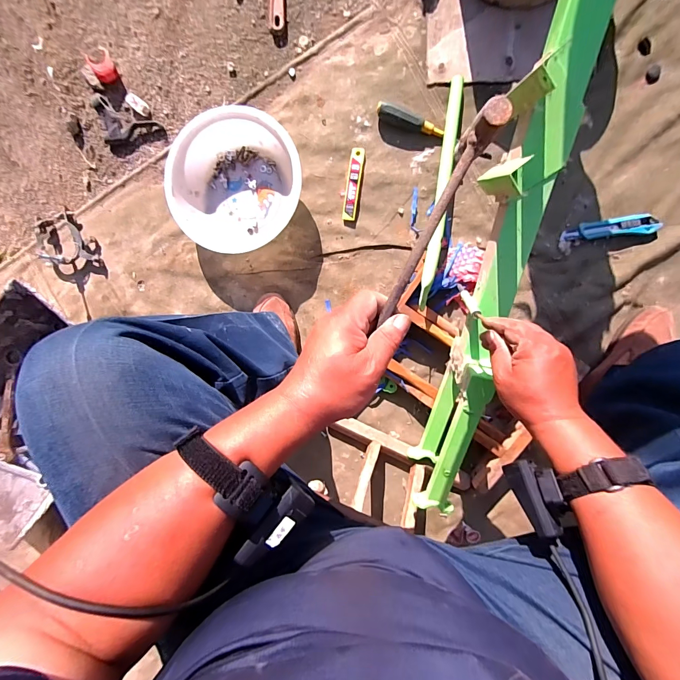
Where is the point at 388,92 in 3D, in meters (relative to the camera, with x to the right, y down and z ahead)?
(0.090, -0.459, 0.643)

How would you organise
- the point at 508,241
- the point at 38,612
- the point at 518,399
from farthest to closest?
the point at 508,241 > the point at 518,399 > the point at 38,612

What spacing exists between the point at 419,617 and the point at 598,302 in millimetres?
653

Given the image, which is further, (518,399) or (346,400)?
(518,399)

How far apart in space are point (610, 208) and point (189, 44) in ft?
2.805

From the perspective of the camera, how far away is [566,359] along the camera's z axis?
1.147 feet

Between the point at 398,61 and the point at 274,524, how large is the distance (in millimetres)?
771

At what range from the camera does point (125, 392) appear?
0.279 metres

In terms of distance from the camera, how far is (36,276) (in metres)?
0.745

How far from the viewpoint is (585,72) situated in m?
0.368

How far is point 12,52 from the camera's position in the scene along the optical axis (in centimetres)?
68.4

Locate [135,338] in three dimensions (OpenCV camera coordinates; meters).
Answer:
(-0.181, -0.001, 0.307)

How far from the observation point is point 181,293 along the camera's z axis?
0.731 metres

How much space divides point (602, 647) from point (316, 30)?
953 millimetres

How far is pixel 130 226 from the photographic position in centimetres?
71.7

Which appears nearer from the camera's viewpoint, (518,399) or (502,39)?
(518,399)

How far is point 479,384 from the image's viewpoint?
0.476 meters

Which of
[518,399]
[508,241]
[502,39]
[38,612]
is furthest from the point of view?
[502,39]

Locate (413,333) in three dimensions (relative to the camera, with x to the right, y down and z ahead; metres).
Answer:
(0.149, -0.014, 0.701)

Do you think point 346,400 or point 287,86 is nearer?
point 346,400

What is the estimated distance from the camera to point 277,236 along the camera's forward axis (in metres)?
0.690

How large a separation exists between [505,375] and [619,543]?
16.2 cm

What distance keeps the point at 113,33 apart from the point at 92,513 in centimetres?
87.6
